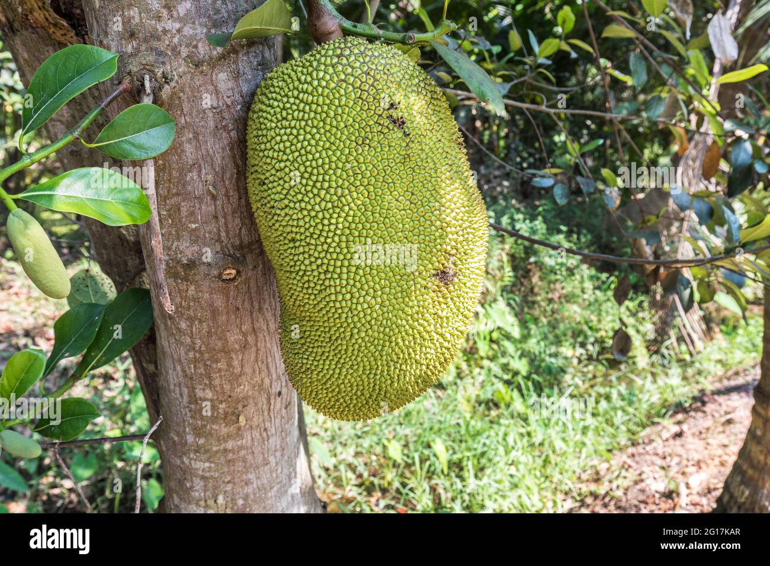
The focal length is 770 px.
- how far is it the jackfruit located at (364,225) to the small unripe fruit located at (37,255)
Use centimeters.
- I'd say 33.2 cm.
- in the picture how much farther away the jackfruit located at (364,225) is than the small unripe fruit located at (37,255)
Use centimeters.
- That's about 16.0 cm.
- How far from the camera would you say point (333,220) is, in centimeters?
- About 85.1 cm from the camera.
- Could you tell me how far apart point (333,220) and the green leaf located at (94,196) really are, in centimeters?
- Somewhere around 24.7 cm.
- How far off is the green leaf located at (94,196) from whoever took this picture, in centimeters?
- 75.1 cm from the camera.
- please estimate depth for point (259,318)
Use centimeters.
- 94.8 cm or so.
